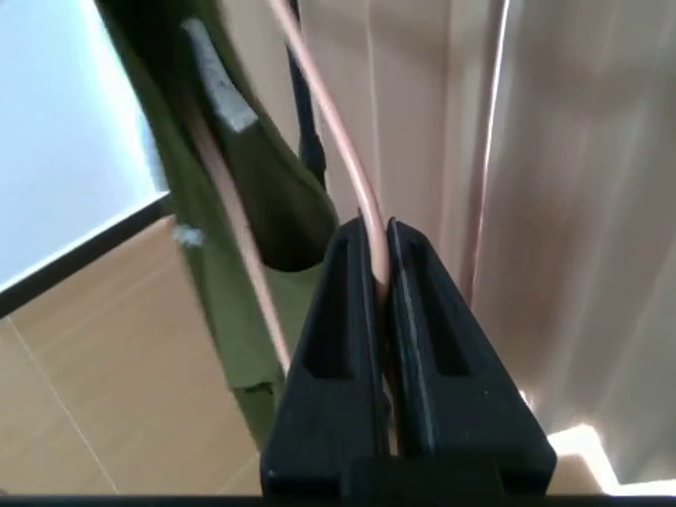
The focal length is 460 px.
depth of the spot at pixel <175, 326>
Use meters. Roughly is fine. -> 1.46 meters
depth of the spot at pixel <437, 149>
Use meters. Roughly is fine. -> 0.71 meters
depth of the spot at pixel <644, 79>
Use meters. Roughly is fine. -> 0.49 meters
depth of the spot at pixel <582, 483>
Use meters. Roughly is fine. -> 0.97 meters
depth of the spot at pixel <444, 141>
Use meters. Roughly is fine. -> 0.70 meters
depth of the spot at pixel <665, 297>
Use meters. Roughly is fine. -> 0.65 meters
